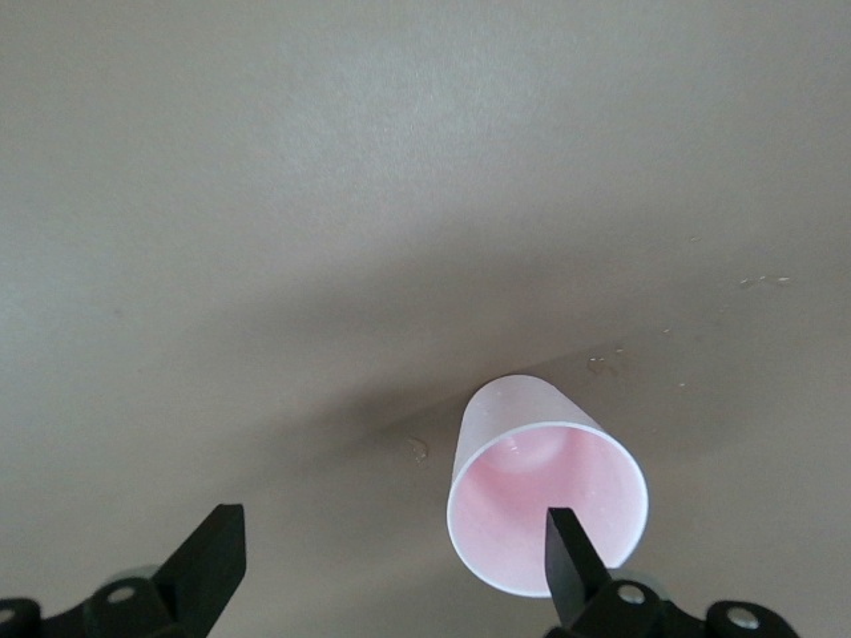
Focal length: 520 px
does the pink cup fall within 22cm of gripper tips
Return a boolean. True
